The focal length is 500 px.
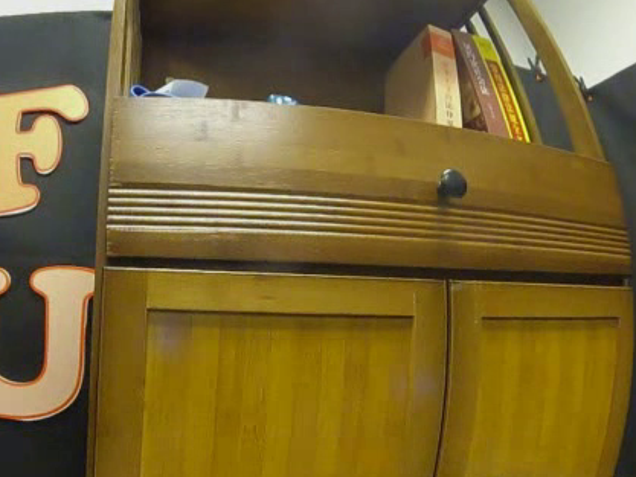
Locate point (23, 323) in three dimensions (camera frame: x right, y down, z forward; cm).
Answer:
(-50.7, 16.9, 72.4)

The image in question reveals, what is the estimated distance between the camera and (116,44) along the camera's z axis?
1.303 ft

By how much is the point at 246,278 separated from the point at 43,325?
58.9cm

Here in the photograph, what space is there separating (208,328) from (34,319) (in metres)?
0.581

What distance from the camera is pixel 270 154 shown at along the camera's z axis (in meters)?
0.386

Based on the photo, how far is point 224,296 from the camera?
13.45 inches

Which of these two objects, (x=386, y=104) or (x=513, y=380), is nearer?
(x=513, y=380)

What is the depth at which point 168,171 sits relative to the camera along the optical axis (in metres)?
0.355

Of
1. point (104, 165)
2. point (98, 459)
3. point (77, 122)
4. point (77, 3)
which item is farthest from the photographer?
point (77, 3)

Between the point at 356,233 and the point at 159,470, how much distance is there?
250 millimetres

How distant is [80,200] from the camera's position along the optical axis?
2.676ft

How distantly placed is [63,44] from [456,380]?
1.055m

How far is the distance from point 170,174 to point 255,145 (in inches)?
2.95

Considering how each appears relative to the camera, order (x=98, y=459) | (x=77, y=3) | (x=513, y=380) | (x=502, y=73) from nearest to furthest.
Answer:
(x=98, y=459), (x=513, y=380), (x=502, y=73), (x=77, y=3)

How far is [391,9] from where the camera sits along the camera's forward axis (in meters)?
0.820

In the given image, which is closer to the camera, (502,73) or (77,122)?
(502,73)

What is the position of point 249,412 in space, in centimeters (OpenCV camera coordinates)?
(-4.3, 14.1, 33.1)

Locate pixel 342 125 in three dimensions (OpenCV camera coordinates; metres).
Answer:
(0.026, -0.109, 0.418)

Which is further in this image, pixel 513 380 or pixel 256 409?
pixel 513 380

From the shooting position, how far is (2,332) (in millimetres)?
706

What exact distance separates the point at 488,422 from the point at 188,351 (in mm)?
273

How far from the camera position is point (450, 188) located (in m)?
0.415

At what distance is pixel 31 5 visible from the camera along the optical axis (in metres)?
0.969
